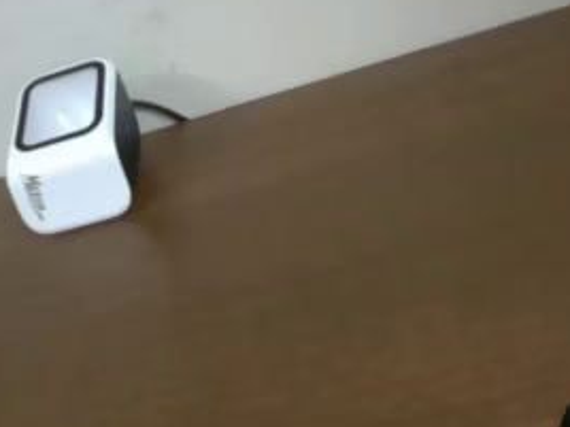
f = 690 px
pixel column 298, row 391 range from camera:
32.9 cm
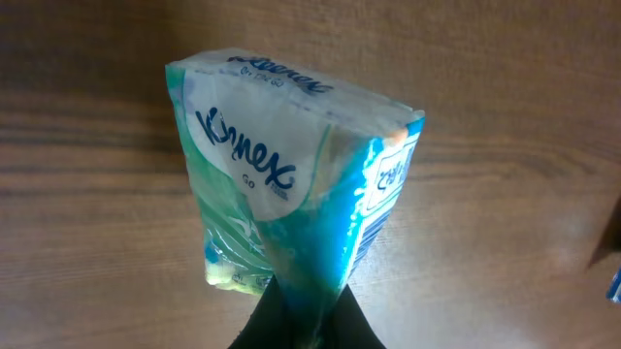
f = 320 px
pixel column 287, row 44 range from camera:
12.6 cm
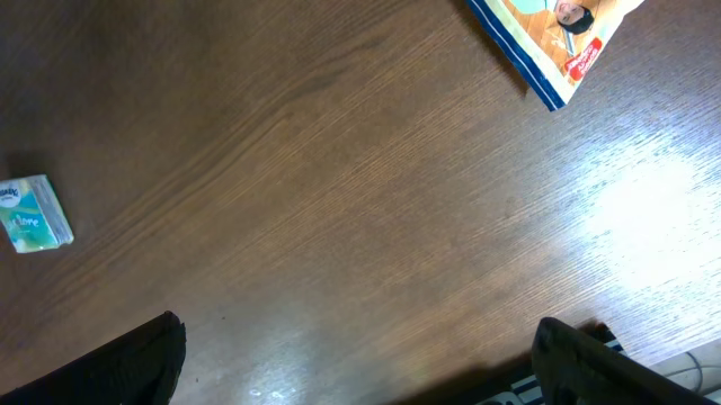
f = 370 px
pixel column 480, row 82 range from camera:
28.8 cm
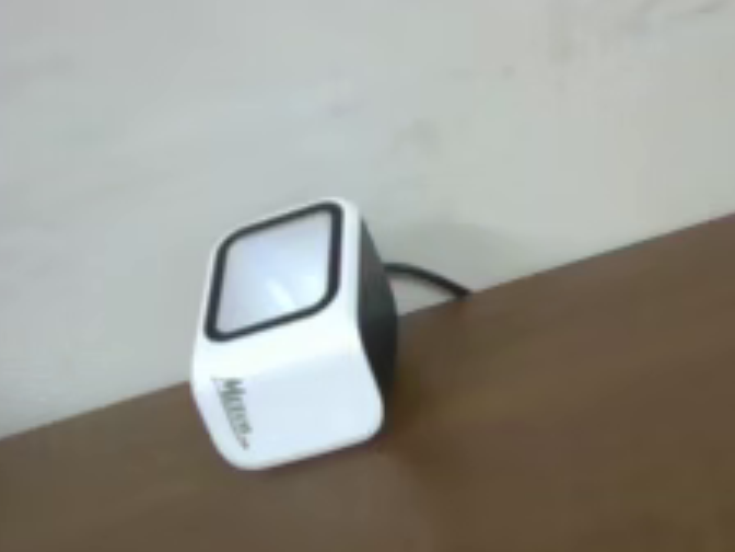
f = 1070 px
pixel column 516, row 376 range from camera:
52.6 cm
